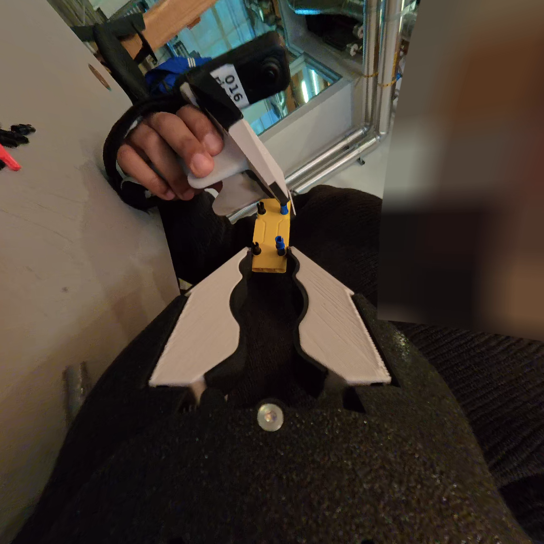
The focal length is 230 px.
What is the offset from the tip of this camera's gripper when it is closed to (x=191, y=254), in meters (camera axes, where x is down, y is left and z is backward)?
(-0.010, 0.112, -0.163)

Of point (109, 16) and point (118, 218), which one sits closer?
point (118, 218)

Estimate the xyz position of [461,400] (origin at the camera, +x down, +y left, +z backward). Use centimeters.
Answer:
(10.2, -15.0, -18.1)

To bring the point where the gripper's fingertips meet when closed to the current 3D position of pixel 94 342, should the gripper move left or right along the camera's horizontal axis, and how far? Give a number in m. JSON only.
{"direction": "left", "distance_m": 0.092}

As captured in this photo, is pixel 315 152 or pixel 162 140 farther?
pixel 315 152

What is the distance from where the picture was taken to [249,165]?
0.521 feet

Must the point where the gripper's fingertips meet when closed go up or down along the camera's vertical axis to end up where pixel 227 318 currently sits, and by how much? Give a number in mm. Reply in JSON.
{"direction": "down", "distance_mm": 31}

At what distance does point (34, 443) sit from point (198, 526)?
0.085m

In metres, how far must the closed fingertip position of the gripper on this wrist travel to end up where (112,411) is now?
0.115

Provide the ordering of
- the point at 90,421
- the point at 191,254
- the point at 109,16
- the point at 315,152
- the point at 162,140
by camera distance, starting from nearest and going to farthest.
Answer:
the point at 90,421 → the point at 162,140 → the point at 191,254 → the point at 315,152 → the point at 109,16

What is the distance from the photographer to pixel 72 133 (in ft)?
0.662

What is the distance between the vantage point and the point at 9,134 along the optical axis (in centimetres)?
13.5

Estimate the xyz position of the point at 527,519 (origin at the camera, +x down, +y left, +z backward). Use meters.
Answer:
(0.173, -0.178, -0.159)

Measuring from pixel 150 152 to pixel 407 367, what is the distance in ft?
0.711

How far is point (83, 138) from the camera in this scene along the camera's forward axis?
8.38 inches

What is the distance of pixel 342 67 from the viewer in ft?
9.077

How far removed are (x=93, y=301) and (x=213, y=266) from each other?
0.216 meters

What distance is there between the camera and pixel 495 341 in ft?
0.662

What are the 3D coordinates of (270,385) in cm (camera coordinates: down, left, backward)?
(10.4, 0.1, -21.0)

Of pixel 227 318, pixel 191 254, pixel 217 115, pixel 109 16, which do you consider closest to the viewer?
pixel 227 318

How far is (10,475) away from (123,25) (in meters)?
2.638

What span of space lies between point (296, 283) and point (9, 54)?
295 mm

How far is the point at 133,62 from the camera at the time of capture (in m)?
1.619

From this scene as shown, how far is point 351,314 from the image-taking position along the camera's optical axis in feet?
0.279

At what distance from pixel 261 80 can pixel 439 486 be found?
0.948 ft

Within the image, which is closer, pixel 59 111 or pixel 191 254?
pixel 59 111

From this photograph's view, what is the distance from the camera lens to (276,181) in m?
0.150
